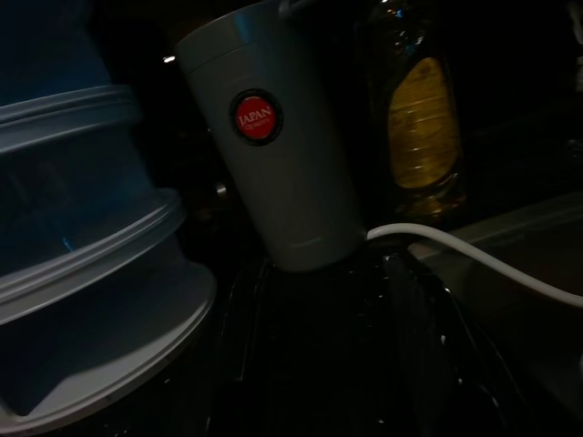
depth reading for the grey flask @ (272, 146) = 327 mm
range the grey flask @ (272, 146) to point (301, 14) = 110 mm
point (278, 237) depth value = 371 mm
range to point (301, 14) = 302 mm
